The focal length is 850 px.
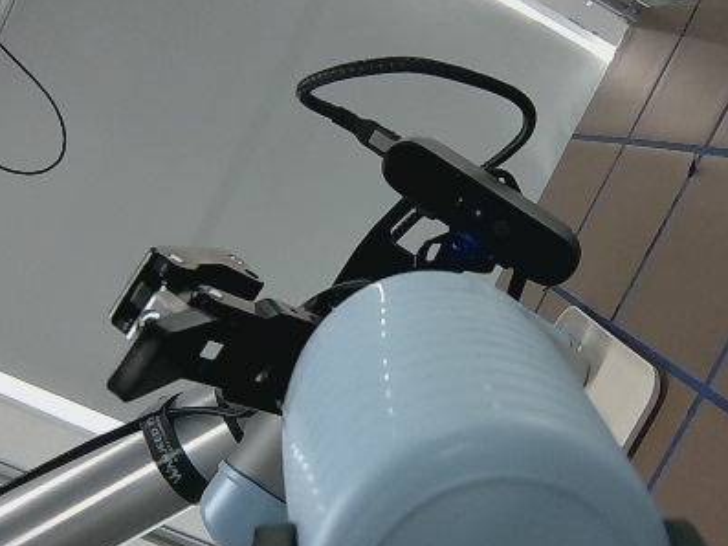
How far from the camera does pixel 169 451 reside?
0.561 metres

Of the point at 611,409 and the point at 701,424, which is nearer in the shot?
the point at 701,424

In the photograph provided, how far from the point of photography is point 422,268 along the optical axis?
1.127 feet

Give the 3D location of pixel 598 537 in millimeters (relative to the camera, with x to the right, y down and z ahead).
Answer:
(34, 38, 122)

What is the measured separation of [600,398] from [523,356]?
854mm

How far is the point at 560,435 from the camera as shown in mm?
124

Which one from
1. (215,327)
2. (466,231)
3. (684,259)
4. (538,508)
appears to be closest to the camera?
(538,508)

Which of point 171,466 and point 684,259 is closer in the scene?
point 171,466

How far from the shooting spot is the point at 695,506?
2.395 ft

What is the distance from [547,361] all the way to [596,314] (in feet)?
3.150

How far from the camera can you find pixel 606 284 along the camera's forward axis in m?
1.088

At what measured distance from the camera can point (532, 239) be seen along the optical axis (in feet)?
1.032

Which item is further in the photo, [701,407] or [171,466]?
[701,407]

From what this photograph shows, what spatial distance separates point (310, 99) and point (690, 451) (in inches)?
22.33

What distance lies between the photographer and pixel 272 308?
274 millimetres

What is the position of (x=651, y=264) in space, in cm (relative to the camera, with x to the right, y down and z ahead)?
(34.3, -1.0, 99.2)

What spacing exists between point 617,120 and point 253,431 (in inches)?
39.59

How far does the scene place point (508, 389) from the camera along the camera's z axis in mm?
134

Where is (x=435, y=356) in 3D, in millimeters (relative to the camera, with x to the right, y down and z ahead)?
(13, 15, 149)

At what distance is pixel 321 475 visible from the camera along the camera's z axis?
13.7 centimetres

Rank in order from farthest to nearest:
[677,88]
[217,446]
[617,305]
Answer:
[677,88]
[617,305]
[217,446]

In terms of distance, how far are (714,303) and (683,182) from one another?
227 mm

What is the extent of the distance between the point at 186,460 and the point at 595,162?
939mm
